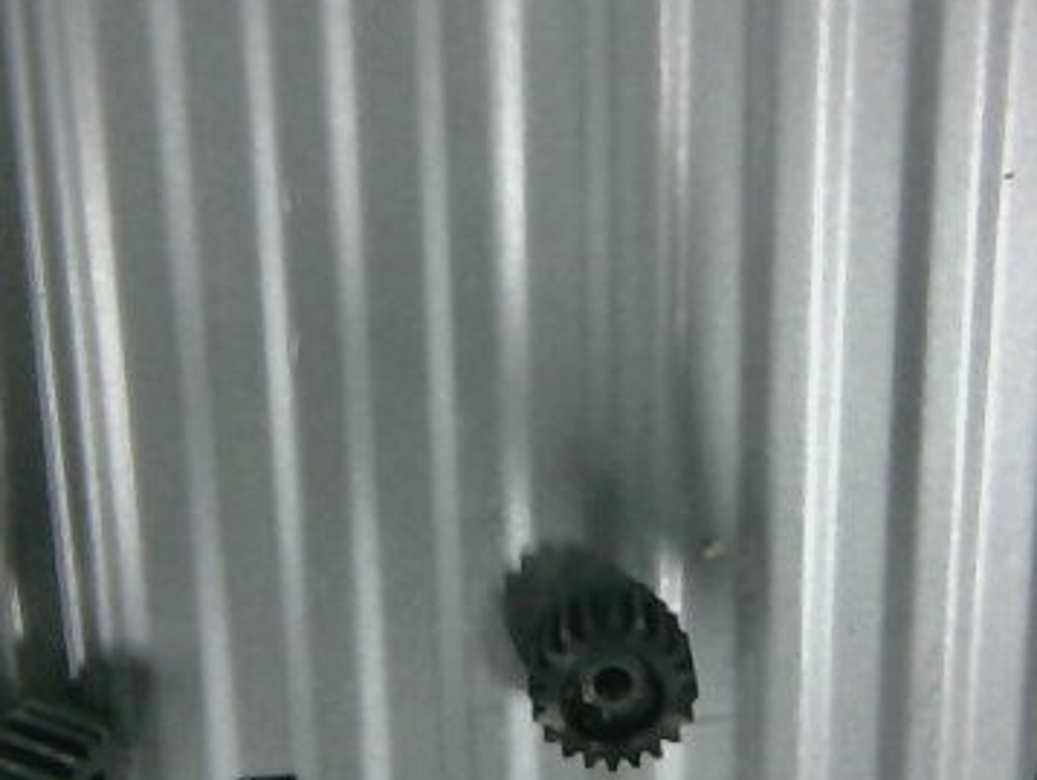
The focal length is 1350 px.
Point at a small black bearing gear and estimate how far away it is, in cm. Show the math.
Position in the image: (603, 648)
Edge pixels: (573, 547), (636, 764)
Apparent size = sqrt((636 - 573)**2 + (764 - 547)**2) = 226 px
Physical size ~ 2.9 cm
Distance from the camera = focal length * physical size / apparent size = 1350 * 2.9 / 226 = 17.3 cm
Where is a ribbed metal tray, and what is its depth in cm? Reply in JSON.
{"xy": [835, 131], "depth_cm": 16.9}
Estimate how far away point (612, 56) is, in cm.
16.5
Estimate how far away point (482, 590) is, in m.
0.179
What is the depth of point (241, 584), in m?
0.177
